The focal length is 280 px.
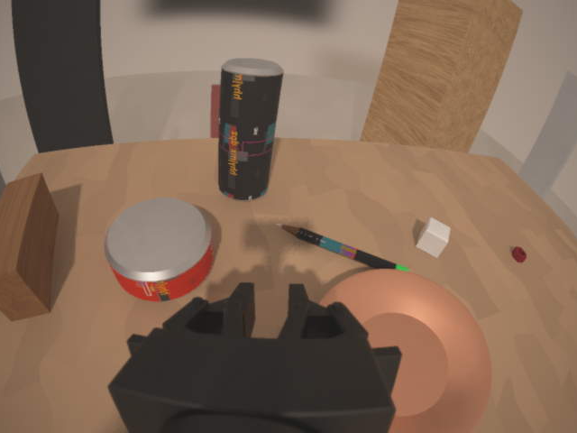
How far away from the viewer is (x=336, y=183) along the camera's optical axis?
0.335m

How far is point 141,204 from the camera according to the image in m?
0.210

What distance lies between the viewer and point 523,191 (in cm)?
44.0

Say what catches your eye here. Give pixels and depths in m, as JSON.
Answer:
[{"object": "cube", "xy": [434, 237], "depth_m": 0.253}, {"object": "nut", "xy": [518, 254], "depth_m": 0.273}, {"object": "plate", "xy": [428, 345], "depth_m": 0.184}, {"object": "block", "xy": [20, 250], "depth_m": 0.132}, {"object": "can", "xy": [160, 249], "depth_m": 0.181}, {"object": "pencil", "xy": [341, 248], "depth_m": 0.243}]

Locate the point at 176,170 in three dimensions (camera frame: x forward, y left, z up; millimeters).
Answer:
(310, 131, 54)

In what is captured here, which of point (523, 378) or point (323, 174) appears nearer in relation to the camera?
point (523, 378)

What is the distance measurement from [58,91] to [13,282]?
110.6 centimetres

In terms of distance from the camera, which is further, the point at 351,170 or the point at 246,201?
the point at 351,170

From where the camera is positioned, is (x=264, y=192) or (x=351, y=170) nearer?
(x=264, y=192)

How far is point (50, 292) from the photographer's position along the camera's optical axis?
0.167m

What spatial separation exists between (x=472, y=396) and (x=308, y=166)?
0.305 meters

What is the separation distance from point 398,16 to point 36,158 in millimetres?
1664

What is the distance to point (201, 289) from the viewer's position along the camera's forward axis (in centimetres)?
20.3

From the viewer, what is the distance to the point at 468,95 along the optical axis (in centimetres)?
103.8

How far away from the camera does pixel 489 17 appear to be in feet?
2.527

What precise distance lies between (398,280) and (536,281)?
0.231 m

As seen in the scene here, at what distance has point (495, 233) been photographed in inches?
12.36

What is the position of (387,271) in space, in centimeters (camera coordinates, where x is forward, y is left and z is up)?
(21.7, -8.0, -4.5)
